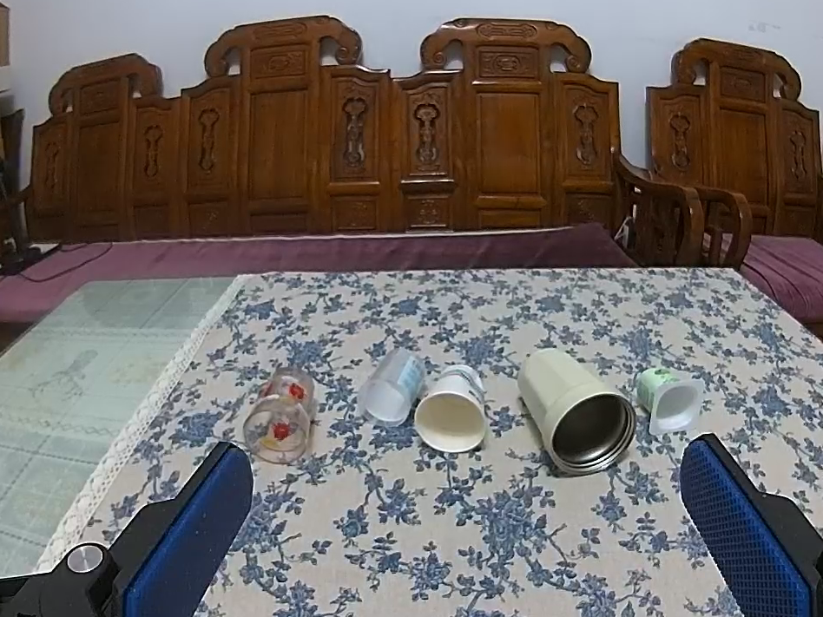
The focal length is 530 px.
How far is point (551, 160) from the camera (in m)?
1.592
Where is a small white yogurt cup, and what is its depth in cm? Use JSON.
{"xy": [671, 400], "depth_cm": 54.5}
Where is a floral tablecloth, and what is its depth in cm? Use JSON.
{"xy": [470, 572], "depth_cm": 38.4}
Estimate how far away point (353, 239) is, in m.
1.522
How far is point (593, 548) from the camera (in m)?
0.408
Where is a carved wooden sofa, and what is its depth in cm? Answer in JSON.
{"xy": [331, 155], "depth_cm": 156.5}
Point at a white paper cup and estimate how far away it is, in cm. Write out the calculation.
Pixel: (452, 409)
Opposite edges: (415, 409), (485, 409)
Size in pixels = 485 − 415 = 70 px
Real size ≈ 7.0 cm
Distance from the camera = focal length × real size / size in pixels = 530 × 7.0 / 70 = 53.0 cm
